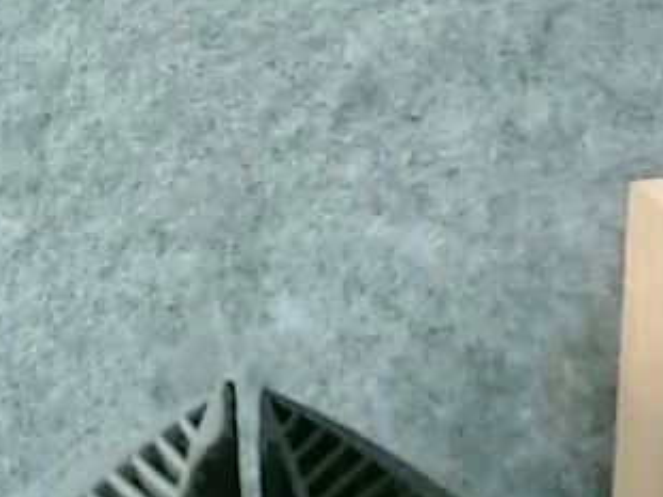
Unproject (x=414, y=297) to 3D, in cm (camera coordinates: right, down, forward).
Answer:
(1.4, 0.9, 16.7)

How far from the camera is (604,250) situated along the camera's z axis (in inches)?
6.22

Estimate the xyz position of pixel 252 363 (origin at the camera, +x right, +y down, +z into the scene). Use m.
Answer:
(-0.014, 0.021, 0.172)

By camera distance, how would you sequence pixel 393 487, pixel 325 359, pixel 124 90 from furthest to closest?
pixel 124 90 > pixel 325 359 > pixel 393 487

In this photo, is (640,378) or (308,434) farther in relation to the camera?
(640,378)

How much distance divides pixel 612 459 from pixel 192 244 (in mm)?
88

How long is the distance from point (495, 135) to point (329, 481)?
0.285 ft

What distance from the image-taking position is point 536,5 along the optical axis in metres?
0.181

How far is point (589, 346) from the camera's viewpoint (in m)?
0.153

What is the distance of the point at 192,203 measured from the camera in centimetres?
19.2

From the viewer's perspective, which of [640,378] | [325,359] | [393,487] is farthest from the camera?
[325,359]

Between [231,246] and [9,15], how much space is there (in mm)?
95

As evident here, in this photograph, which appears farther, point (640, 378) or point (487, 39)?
point (487, 39)

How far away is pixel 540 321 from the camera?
157 millimetres

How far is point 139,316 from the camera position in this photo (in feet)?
0.608

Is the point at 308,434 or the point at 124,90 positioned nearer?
the point at 308,434

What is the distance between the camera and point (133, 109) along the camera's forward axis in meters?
0.207

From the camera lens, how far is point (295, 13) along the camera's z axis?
0.662ft

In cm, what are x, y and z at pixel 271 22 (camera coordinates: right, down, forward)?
(-1.3, -4.8, 20.3)

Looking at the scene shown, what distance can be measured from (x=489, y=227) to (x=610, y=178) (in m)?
0.022

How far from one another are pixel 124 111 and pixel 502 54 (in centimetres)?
8.2

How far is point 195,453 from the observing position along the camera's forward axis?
0.110 metres
